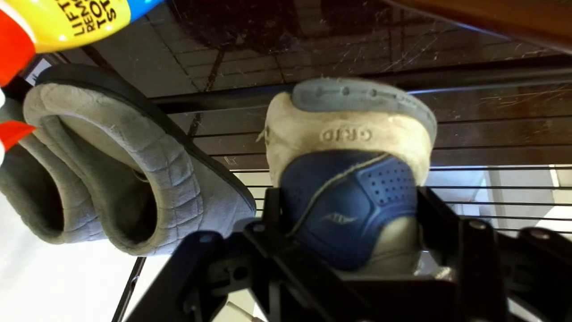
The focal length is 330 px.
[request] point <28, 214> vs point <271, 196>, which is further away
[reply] point <28, 214>
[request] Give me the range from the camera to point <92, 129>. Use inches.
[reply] 9.3 inches
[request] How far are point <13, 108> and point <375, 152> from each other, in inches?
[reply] 9.6 inches
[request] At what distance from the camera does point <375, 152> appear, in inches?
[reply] 5.3 inches
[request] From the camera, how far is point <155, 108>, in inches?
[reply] 9.4 inches
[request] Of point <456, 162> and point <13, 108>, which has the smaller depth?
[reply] point <13, 108>
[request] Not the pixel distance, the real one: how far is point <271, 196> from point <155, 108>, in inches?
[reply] 5.5 inches
